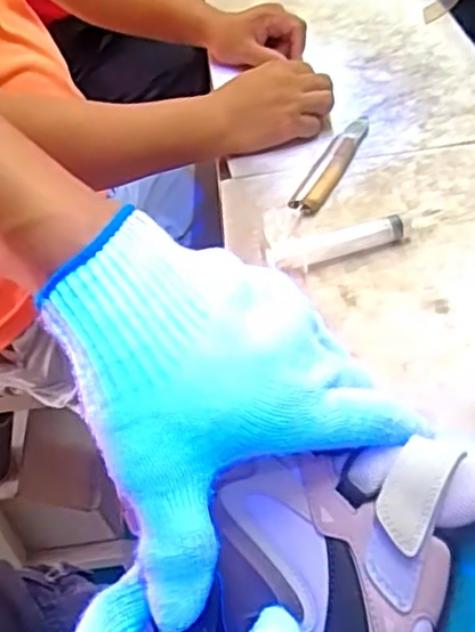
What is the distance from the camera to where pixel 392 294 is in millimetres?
543

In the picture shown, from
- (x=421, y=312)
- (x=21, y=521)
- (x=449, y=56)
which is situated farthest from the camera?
(x=21, y=521)

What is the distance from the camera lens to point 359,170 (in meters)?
0.67

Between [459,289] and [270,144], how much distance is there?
0.883 ft

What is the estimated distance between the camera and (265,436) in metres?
0.28

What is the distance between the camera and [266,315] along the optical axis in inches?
11.82

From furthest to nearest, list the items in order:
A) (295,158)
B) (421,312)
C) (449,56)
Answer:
(449,56) → (295,158) → (421,312)

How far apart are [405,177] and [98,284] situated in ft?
1.49

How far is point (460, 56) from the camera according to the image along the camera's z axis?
0.82 m

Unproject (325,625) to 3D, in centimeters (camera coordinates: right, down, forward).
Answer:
(3.5, 12.3, 28.1)

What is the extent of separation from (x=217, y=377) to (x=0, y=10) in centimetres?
63.7

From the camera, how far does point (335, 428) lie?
294 mm

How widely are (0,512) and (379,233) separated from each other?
2.476 ft

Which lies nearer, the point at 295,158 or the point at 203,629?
the point at 203,629

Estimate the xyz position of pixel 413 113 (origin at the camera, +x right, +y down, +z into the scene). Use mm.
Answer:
(184, -212, 741)

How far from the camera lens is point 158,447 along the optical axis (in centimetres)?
27.1

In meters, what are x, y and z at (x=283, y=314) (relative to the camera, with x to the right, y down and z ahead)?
(0.020, -0.001, 0.305)

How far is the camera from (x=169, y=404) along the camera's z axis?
0.885 feet

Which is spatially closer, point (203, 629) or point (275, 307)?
point (203, 629)

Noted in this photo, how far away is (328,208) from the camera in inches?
25.04

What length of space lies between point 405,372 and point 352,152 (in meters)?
0.28

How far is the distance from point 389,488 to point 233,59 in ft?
2.28

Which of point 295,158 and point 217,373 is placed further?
point 295,158
